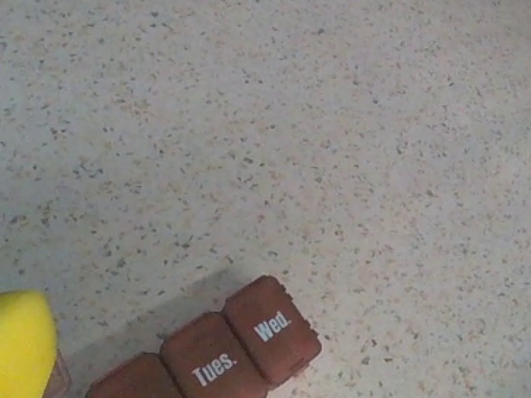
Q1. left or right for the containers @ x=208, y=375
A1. left

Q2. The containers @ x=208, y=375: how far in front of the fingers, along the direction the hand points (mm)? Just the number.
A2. 75

